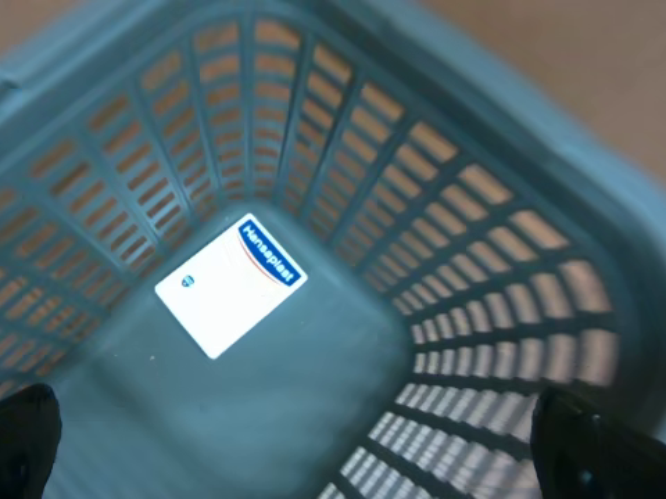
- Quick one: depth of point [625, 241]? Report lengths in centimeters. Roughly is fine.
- Close to 19 cm.
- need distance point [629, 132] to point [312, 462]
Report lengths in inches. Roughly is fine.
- approx 15 in
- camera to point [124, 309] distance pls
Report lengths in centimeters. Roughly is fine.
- Its depth is about 39 cm.
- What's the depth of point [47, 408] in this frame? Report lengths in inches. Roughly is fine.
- About 3 in from the camera.
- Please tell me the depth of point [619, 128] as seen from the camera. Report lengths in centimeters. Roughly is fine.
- Roughly 41 cm.
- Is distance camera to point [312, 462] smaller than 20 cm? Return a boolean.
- False
